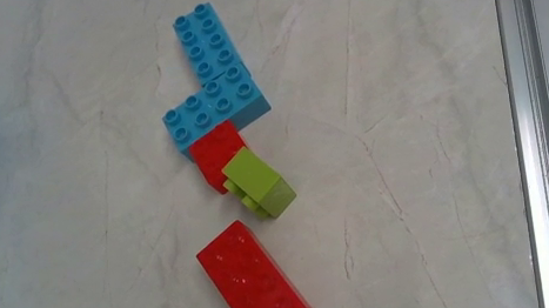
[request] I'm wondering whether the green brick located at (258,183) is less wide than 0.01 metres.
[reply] nope
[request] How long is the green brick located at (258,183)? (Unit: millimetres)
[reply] 42 millimetres
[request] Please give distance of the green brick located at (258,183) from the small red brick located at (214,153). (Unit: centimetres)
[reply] 5 centimetres
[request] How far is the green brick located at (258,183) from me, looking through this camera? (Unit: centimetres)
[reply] 25 centimetres
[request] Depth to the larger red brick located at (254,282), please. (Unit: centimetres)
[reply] 24 centimetres
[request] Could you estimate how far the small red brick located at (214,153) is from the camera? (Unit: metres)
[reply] 0.28 metres
